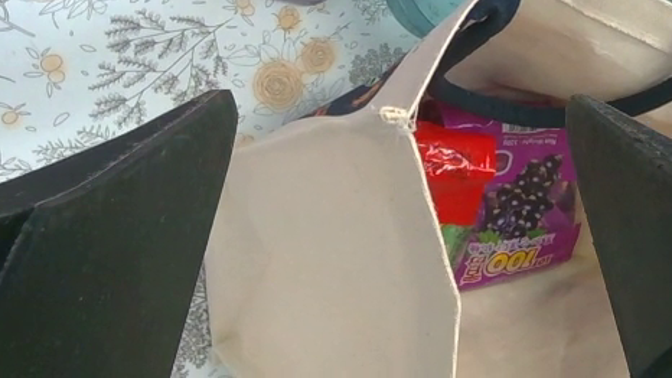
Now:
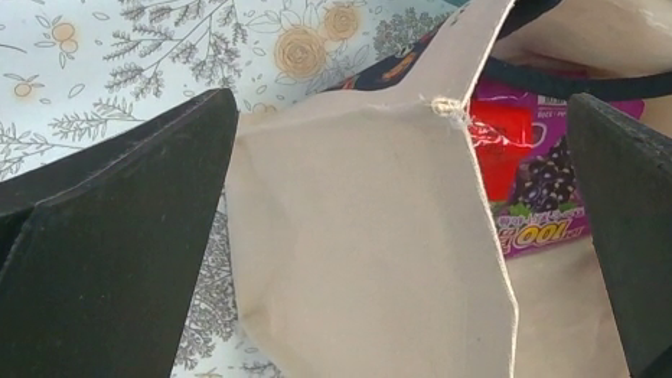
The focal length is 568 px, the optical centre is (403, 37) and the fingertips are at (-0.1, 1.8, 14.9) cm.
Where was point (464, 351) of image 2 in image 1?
[416, 348]
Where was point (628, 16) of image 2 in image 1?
[577, 45]
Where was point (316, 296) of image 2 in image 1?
[285, 311]
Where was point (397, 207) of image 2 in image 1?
[356, 216]
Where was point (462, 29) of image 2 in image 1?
[417, 53]
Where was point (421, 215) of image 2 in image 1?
[377, 222]
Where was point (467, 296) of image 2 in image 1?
[418, 295]
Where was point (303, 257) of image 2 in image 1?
[274, 275]
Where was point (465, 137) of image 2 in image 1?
[410, 143]
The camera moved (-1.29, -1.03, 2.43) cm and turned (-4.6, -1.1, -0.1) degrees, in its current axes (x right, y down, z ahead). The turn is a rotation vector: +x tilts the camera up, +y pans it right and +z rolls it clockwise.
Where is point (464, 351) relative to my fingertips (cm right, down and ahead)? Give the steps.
In image 1: (416, 348)
Lens distortion: small
Corrected for the turn = (416, 348) rotated by (4.6, 1.1, 0.1) degrees = (426, 291)
Shift in y = 291 - 351 = -60 px
Pixels from centre = 291 - 37 = 254 px
Depth = (focal length * move down - pixels from centre * move ahead) / shift = (568 * (-1.03) - 254 * 2.43) / (-60) = (-585.04 - 617.22) / (-60) = -1202.26 / (-60) = 20.0 cm
Right of the camera ~ 2.2 cm
Down from the camera ~ 11.2 cm
Offset = (right, down, depth) - fingertips = (2.2, 11.2, 20.0) - (-0.1, 1.8, 14.9) = (2.3, 9.4, 5.1) cm
Is that point where the fingertips would close? no
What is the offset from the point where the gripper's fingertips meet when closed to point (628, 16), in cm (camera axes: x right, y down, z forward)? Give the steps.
In image 1: (577, 45)
Lens distortion: small
Corrected for the turn = (577, 45) rotated by (4.6, 1.1, 0.1) degrees = (589, 0)
Shift in x = 589 - 628 = -39 px
Pixels from centre = 589 - 403 = 186 px
Depth = (focal length * move right - pixels from centre * move ahead) / shift = (568 * (-1.29) - 186 * 2.43) / (-39) = (-732.72 - 451.98) / (-39) = -1184.7 / (-39) = 30.4 cm
Right of the camera = (x - centre x) * depth / focal length = (628 - 403) * 30.4 / 568 = 12.0 cm
Down from the camera = (y - centre y) * depth / focal length = (16 - 37) * 30.4 / 568 = -1.1 cm
Offset = (right, down, depth) - fingertips = (12.0, -1.1, 30.4) - (-0.1, 1.8, 14.9) = (12.1, -2.9, 15.5) cm
Is that point where the fingertips would close? no
